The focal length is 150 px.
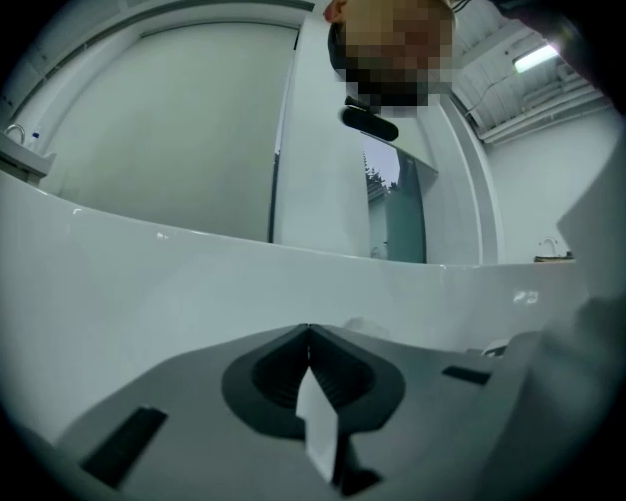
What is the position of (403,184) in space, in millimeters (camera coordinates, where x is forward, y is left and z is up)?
(936, -648, 473)

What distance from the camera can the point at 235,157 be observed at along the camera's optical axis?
40.3cm

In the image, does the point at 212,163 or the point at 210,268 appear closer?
the point at 210,268

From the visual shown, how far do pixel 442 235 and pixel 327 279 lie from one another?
1.02 m

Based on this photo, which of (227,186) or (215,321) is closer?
(215,321)

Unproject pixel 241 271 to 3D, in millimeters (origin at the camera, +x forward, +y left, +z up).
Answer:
(188, 95, -28)

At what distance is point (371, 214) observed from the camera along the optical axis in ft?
2.80

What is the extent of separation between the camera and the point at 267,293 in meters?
0.20

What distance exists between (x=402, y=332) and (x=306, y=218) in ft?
1.05

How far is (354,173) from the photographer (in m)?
0.34

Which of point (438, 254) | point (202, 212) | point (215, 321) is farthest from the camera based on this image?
point (438, 254)

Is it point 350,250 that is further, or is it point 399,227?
point 399,227

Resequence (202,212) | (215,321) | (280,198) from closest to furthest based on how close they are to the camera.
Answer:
(215,321), (280,198), (202,212)

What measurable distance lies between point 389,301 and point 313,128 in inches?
17.29

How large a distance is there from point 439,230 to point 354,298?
991 mm

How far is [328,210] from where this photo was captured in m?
0.31

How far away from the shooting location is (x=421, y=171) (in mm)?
911

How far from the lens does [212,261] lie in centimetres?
17.9

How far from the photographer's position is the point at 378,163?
2.695 ft

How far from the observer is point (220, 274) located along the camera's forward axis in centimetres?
17.9

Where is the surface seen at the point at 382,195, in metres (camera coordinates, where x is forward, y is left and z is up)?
(0.884, -0.444, 0.352)

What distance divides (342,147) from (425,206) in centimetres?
93.2

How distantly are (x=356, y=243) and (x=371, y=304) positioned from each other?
0.14m
